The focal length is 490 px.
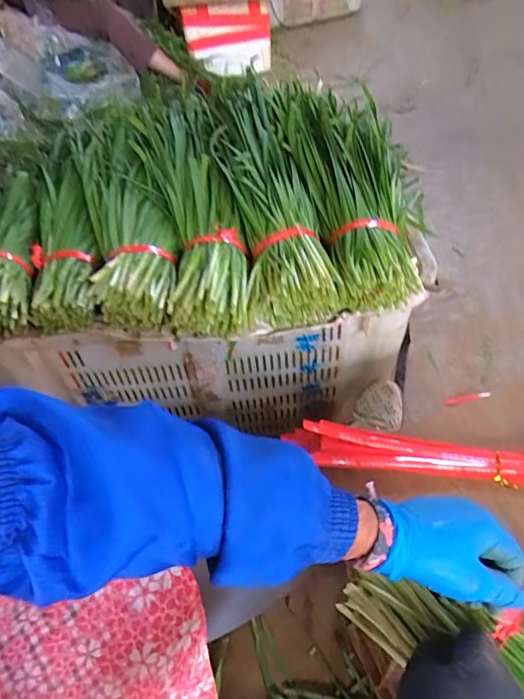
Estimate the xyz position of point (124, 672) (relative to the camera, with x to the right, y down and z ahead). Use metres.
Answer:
(-0.111, 0.259, 0.394)

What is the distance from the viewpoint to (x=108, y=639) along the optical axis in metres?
0.40

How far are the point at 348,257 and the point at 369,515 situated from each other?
1.060 feet

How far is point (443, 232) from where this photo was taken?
1351 millimetres

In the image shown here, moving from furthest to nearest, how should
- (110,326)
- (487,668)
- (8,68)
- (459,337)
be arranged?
(8,68) > (459,337) > (110,326) > (487,668)

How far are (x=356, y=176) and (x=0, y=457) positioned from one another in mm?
531

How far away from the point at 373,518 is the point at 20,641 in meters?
0.29

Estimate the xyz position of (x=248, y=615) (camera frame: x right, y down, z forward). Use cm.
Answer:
(-1.5, 29.3, 54.0)

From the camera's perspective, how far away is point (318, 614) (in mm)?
708

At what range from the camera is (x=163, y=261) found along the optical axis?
61.5 centimetres

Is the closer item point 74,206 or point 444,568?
point 444,568

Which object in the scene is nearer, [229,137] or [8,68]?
[229,137]

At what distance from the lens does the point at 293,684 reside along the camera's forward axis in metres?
0.66

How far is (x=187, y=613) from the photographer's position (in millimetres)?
435

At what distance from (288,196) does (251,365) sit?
9.80 inches

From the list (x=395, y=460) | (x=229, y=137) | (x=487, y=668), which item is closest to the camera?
(x=487, y=668)

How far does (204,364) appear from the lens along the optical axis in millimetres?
719

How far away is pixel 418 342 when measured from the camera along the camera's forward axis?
3.473 ft

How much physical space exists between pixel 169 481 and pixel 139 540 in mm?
34

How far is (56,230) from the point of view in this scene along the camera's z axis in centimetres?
68.2

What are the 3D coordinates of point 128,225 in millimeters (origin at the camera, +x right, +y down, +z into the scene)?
(-180, -166, 656)

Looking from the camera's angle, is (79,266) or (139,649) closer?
(139,649)

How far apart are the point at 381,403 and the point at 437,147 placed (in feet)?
3.53
